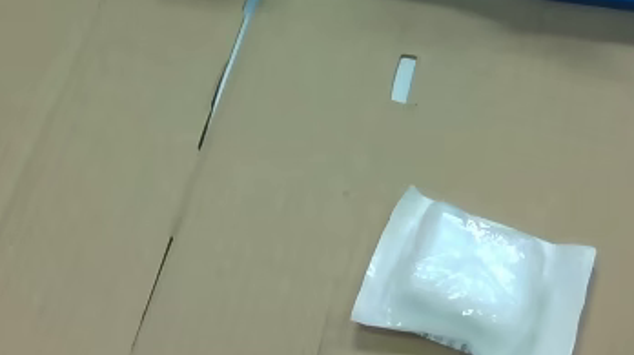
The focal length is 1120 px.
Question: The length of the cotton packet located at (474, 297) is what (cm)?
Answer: 8.5 centimetres

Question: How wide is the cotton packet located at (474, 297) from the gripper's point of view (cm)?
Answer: 5.2 centimetres

